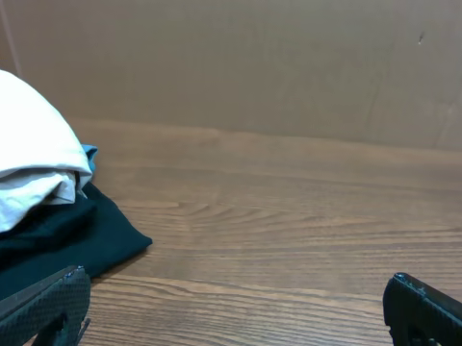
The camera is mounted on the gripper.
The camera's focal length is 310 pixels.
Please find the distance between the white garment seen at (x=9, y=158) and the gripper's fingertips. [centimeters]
23.5
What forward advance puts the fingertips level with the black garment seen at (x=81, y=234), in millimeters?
166
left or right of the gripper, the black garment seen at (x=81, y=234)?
left
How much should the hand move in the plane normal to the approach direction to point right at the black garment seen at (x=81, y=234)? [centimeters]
left 14.8, then down 10.7
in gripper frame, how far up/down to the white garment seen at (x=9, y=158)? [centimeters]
down 2.3
